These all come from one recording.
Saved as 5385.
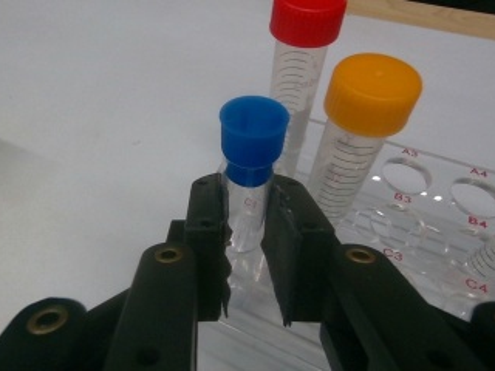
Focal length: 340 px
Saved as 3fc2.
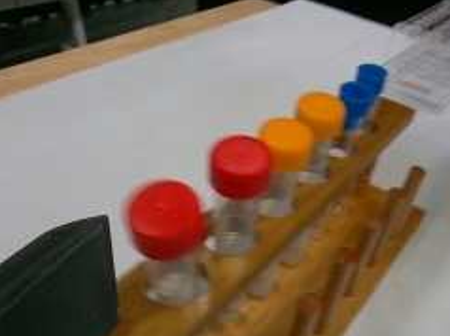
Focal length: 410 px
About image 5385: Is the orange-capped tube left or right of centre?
right

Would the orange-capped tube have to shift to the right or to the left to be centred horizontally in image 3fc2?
left

